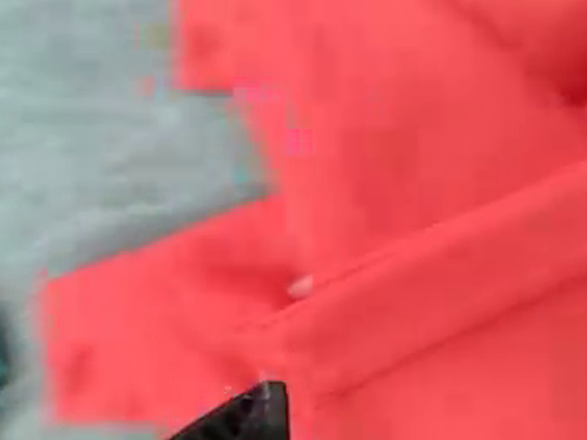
Input: Estimate the distance from the camera to the spot at pixel (85, 420). Answer in a sentence.
Output: From the viewpoint of this photo, the spot at pixel (85, 420) is 171 mm away.
Input: Report the point-to-point distance between the spot at pixel (212, 4) and the spot at pixel (85, 420). Answer in a sentence.
Output: The distance from the spot at pixel (212, 4) to the spot at pixel (85, 420) is 96 mm.
Input: Could you estimate how far the spot at pixel (212, 4) is from the camera? Answer in a sentence.
Output: The depth at the spot at pixel (212, 4) is 160 mm.
Input: Could you estimate how far the spot at pixel (482, 57) is from the camera? Answer in a sentence.
Output: From where the picture was taken, the spot at pixel (482, 57) is about 149 mm away.
Input: What's the camera depth reading for the spot at pixel (22, 376)? Answer in a sentence.
Output: The distance between the lens and the spot at pixel (22, 376) is 172 mm.
